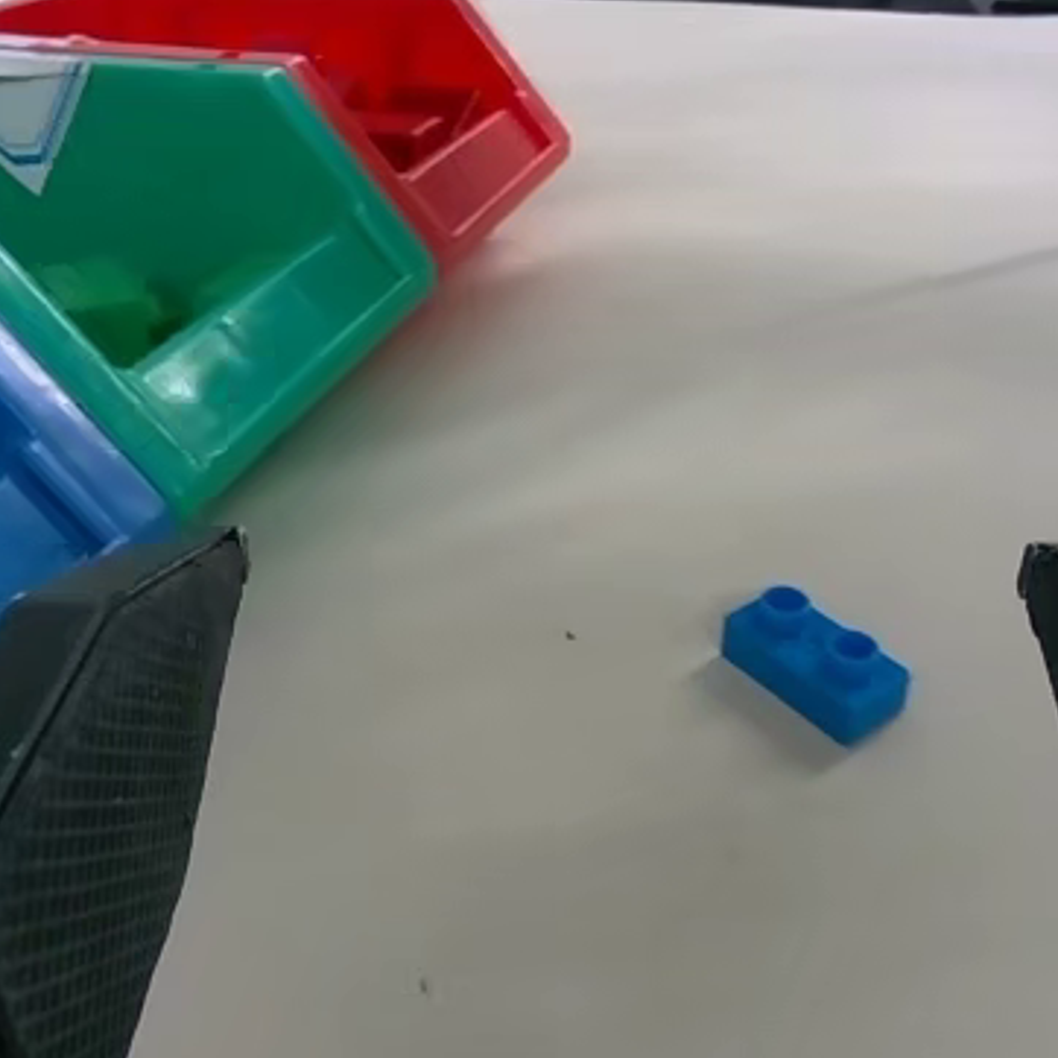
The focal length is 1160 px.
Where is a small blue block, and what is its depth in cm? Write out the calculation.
Position in the image: (825, 670)
Endpoints: (744, 609), (892, 718)
Span in pixels = √((892 - 744)² + (718 - 609)²) = 184 px
True span ≈ 3.1 cm
Depth = focal length × true span / span in pixels = 1160 × 3.1 / 184 = 19.5 cm
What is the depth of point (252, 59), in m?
0.273
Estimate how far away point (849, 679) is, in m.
0.188
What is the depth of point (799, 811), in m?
0.178
